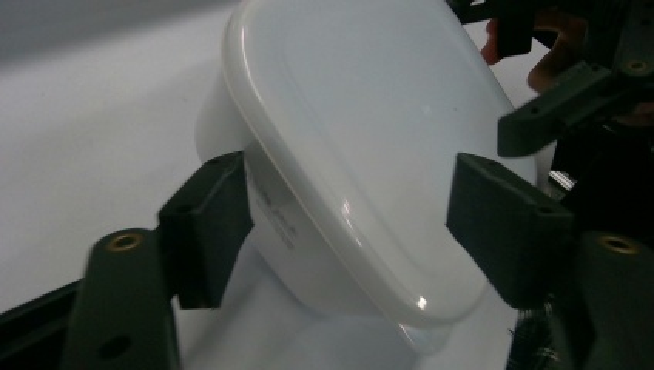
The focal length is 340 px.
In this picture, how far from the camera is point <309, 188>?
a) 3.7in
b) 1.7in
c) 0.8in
a
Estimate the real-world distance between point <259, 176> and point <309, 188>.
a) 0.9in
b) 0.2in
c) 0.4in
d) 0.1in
a
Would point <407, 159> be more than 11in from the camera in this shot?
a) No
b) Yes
a
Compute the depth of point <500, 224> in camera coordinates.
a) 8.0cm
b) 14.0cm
a
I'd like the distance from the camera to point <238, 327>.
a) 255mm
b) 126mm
b
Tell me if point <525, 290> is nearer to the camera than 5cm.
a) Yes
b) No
b
